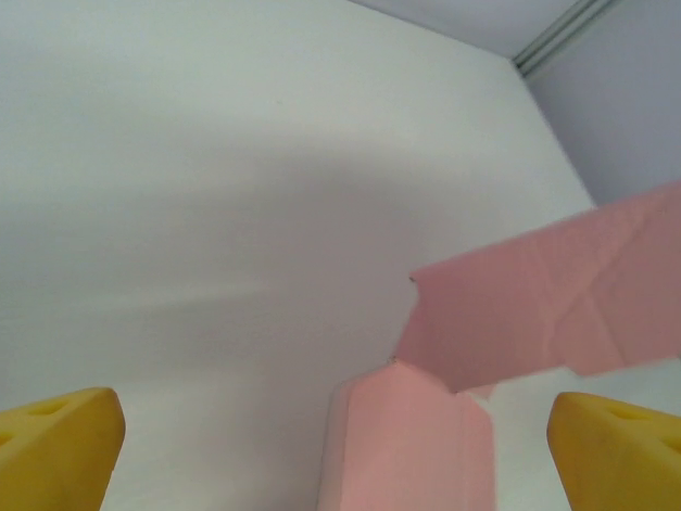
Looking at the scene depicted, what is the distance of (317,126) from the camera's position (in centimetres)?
37.1

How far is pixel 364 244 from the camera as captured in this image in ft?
1.110

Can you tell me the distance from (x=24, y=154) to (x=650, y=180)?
0.774m

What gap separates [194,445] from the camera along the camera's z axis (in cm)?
20.8

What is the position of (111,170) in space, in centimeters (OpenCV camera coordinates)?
(-13.4, -5.0, 24.7)

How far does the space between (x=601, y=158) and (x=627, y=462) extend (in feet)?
2.493

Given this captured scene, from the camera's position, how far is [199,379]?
22.3 cm

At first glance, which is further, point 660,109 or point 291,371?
point 660,109

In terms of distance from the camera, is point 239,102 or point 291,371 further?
point 239,102

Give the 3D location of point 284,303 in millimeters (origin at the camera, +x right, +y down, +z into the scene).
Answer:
(-36, 30, 272)

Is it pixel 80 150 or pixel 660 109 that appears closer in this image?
pixel 80 150

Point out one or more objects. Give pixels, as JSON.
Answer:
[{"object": "paper box", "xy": [536, 308]}, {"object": "folded panel", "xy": [411, 449]}]

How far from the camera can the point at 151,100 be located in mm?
284

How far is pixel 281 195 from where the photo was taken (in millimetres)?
312

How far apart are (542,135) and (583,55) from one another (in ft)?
0.585

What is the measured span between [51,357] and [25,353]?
0.010 m

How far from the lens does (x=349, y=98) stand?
0.417m

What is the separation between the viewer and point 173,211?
0.257 metres
